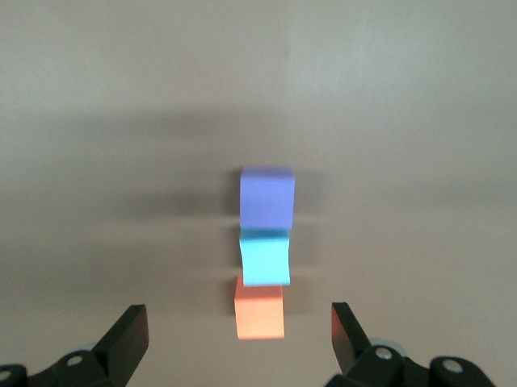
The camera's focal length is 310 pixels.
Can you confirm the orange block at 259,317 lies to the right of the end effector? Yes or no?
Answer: yes
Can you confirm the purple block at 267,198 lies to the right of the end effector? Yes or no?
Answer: yes
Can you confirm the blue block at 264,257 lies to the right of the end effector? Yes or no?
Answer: yes
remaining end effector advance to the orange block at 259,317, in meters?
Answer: 0.227 m
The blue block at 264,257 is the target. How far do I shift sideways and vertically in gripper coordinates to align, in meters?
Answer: 0.018 m to the right, then 0.040 m down
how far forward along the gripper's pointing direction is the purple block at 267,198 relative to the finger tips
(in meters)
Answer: 0.195 m
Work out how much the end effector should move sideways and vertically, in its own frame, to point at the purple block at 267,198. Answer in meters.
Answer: 0.021 m to the right, then 0.033 m up
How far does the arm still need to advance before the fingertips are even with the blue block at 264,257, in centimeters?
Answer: 20.9 cm
